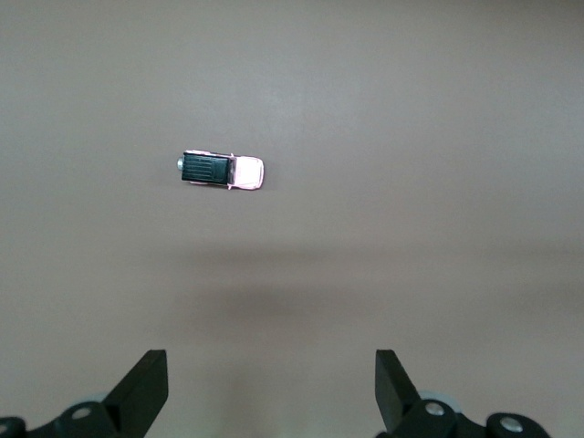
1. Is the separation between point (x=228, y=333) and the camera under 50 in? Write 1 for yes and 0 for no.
1
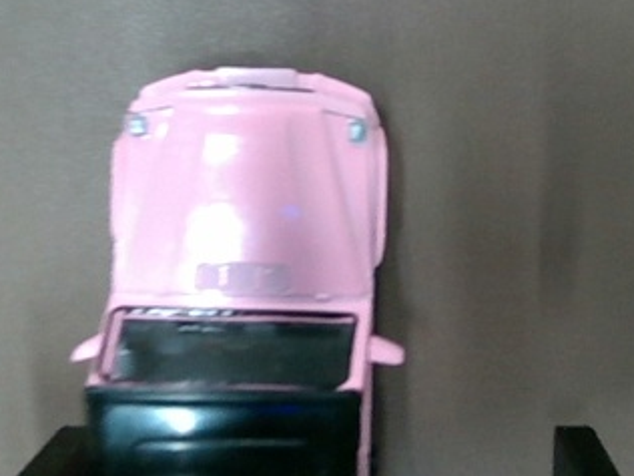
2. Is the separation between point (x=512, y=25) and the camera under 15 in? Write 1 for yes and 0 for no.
1
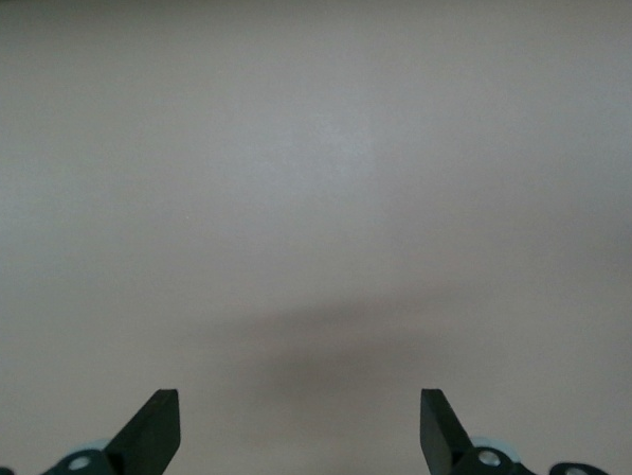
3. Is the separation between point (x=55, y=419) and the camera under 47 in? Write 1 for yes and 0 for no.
1
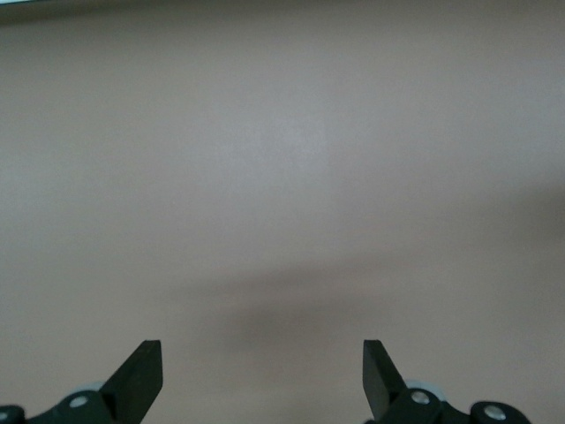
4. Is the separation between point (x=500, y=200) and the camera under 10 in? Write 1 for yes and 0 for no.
0
